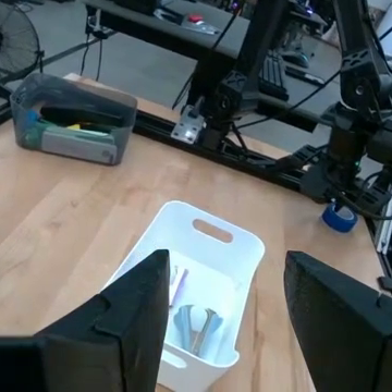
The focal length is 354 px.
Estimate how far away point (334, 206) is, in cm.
67.9
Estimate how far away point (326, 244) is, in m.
0.626
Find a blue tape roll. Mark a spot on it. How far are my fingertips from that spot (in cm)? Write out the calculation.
Where the fingertips would meet: pixel (225, 261), depth: about 11.0 cm
Blue tape roll: pixel (341, 216), depth: about 66.8 cm
Forward = object depth - fingertip depth = 66.8 - 11.0 = 55.8 cm
Right of the fingertips: about 27.3 cm
Down from the fingertips: about 1.2 cm
Distance = sqrt(forward^2 + right^2 + down^2) = sqrt(55.8^2 + 27.3^2 + 1.2^2) = 62.1 cm
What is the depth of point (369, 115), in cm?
50.5
